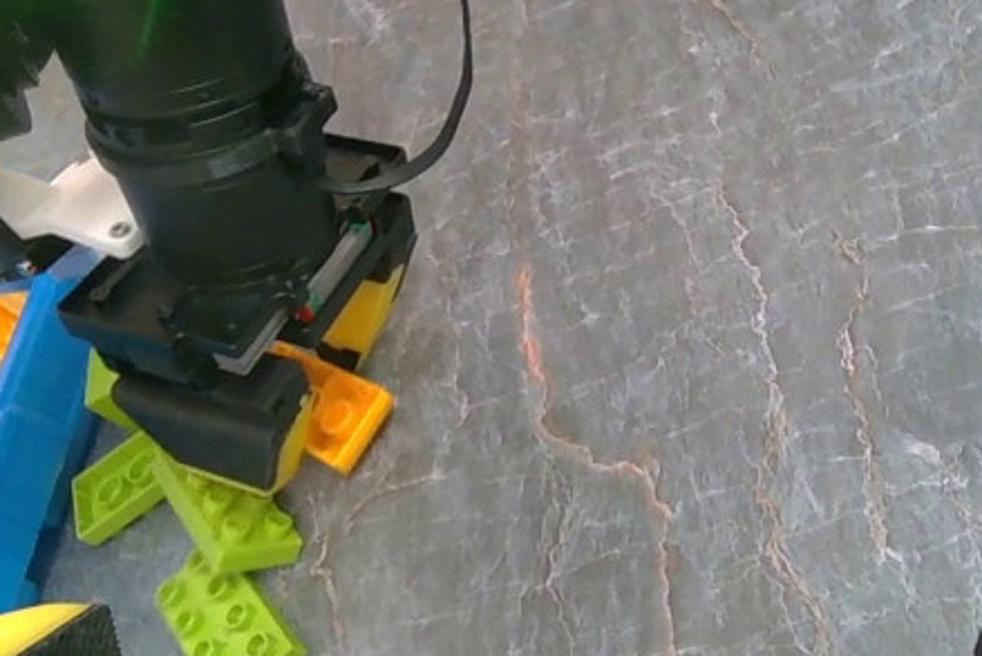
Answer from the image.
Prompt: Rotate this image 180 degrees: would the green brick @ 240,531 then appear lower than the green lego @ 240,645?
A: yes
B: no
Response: A

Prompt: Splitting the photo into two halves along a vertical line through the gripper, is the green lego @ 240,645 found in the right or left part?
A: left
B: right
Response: A

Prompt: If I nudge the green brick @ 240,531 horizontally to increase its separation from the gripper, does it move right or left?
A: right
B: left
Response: B

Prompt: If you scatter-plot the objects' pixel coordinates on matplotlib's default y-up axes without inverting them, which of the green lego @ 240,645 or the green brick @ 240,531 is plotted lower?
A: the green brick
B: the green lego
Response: A

